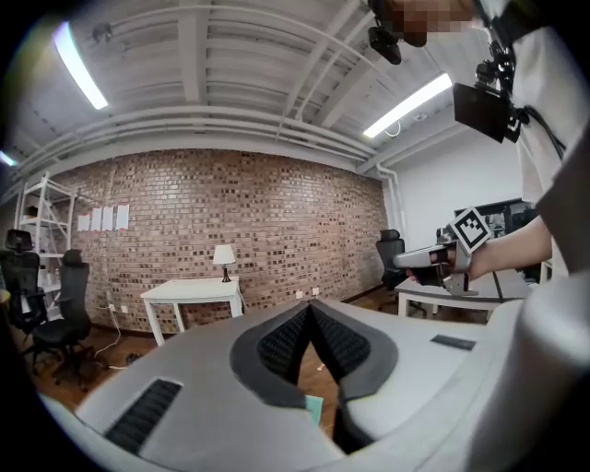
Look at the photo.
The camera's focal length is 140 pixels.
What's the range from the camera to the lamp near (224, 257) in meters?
1.15 metres

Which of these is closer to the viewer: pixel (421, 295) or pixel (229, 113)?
pixel (421, 295)

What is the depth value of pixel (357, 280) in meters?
2.17 metres

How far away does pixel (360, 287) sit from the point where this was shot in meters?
2.20 metres

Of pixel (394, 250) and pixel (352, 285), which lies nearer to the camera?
pixel (394, 250)

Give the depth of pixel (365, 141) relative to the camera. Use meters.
2.22 metres

